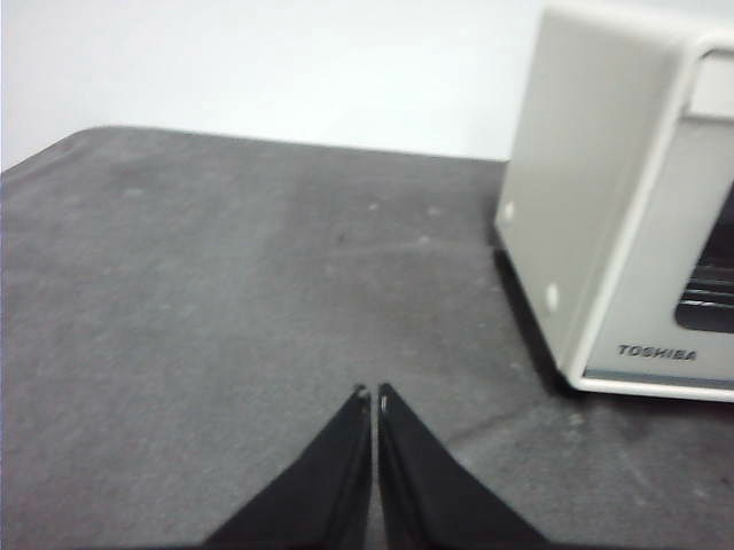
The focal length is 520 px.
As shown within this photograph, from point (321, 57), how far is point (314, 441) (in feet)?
2.080

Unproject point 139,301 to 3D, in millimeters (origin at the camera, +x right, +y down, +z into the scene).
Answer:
(-162, 18, 358)

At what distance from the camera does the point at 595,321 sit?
260mm

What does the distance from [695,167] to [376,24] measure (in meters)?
0.505

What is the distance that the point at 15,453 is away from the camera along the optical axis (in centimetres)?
24.6

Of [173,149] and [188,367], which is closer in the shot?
[188,367]

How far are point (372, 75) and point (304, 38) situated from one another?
92 millimetres

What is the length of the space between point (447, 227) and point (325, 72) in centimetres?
29.1

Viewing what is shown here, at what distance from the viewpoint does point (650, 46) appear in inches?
8.48

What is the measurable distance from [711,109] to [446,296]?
0.224 metres

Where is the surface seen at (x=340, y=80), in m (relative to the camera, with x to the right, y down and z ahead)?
(-0.045, -0.248, 0.662)

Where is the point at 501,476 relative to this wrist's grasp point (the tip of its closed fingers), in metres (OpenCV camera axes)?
(0.062, 0.070, 0.137)

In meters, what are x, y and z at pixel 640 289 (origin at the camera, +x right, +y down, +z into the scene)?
(0.126, 0.007, 0.250)

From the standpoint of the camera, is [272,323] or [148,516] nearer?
[148,516]

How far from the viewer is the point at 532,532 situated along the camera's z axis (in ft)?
0.223

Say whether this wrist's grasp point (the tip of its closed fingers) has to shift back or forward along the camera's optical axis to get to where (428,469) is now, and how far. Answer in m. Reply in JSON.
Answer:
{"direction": "back", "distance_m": 0.041}

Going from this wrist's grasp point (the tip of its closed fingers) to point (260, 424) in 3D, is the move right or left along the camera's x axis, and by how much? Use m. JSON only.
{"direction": "left", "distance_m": 0.061}

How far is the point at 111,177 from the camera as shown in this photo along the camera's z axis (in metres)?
0.540

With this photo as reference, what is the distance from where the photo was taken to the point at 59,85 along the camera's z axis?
66.5cm

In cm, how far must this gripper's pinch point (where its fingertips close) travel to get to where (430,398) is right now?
18.6

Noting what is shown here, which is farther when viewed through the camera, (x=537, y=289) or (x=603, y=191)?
(x=537, y=289)

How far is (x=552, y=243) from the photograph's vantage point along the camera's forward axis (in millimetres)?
314

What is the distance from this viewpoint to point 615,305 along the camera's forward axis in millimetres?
255

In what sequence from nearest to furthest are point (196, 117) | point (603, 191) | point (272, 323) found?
point (603, 191)
point (272, 323)
point (196, 117)

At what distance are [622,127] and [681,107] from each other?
0.032 m

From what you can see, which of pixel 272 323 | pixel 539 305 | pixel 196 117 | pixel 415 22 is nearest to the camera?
pixel 539 305

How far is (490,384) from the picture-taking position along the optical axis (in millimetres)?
317
